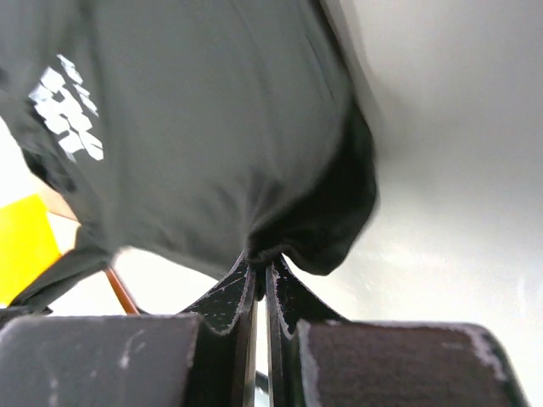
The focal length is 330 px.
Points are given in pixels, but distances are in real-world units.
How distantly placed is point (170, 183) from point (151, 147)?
0.109 ft

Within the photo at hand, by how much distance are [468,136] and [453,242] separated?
0.158 ft

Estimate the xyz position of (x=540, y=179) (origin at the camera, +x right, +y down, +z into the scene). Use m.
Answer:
(0.091, -0.009, 0.110)

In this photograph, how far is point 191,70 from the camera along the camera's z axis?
7.62 inches

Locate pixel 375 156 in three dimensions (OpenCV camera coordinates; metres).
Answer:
(0.046, -0.022, 0.147)

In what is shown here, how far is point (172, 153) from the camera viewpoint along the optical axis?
0.834ft

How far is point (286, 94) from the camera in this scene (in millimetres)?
158

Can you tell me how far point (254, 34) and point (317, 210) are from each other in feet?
0.296

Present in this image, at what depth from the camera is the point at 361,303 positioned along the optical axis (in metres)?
0.201

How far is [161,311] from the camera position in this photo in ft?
1.749

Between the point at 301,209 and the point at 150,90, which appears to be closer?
the point at 301,209

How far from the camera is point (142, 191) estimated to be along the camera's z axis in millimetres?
320

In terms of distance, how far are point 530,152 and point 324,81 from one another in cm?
8.0

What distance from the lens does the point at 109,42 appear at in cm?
23.0

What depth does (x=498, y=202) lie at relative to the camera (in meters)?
0.122

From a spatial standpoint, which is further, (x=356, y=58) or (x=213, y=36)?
(x=213, y=36)

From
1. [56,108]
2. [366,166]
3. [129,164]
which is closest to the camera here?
[366,166]
